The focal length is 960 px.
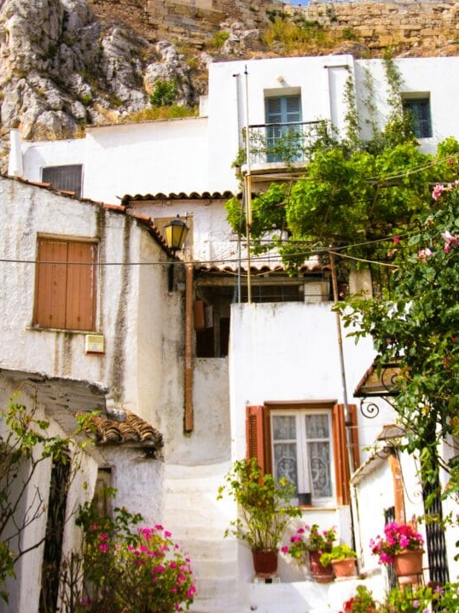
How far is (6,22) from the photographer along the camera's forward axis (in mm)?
31995

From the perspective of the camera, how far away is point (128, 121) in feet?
78.2

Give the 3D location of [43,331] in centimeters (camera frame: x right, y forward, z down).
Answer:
(-271, 1406, 36)

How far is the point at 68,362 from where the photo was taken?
551 inches

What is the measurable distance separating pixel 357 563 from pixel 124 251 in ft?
19.6

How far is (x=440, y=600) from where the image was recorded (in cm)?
684

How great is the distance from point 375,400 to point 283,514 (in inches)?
90.8

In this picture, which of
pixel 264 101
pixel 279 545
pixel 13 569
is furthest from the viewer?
pixel 264 101

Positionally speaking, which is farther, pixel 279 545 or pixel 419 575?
pixel 279 545

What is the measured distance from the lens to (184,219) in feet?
61.3

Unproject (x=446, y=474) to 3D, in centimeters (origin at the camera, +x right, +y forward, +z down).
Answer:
(190, 845, 146)

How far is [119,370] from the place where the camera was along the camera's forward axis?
14263 mm

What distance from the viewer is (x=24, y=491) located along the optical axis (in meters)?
8.18

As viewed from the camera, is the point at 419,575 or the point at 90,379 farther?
the point at 90,379

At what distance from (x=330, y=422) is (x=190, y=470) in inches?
92.2

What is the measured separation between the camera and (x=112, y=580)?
369 inches

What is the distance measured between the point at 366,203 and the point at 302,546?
6.86 metres

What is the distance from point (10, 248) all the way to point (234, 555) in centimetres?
560

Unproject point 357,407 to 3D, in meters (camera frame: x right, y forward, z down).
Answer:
(1.81, 13.57, 1.42)

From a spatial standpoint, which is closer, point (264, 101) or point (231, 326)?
point (231, 326)

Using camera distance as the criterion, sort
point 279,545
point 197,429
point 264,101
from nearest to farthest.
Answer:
point 279,545 < point 197,429 < point 264,101

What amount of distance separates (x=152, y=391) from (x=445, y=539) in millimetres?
7315

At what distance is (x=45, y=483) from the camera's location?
8.88 metres
